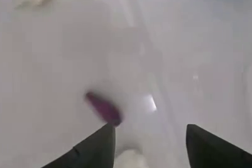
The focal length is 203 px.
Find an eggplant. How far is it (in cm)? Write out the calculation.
Position in the image: (104, 107)
Edge pixels: (88, 92), (119, 123)
Apparent size = √((119 − 88)² + (123 − 92)²) = 44 px
Actual size ≈ 5.7 cm
Depth = focal length × actual size ÷ apparent size = 203 × 5.7 ÷ 44 = 26.3 cm
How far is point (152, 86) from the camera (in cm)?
27.2
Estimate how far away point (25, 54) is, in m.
0.23
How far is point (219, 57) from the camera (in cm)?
27.3
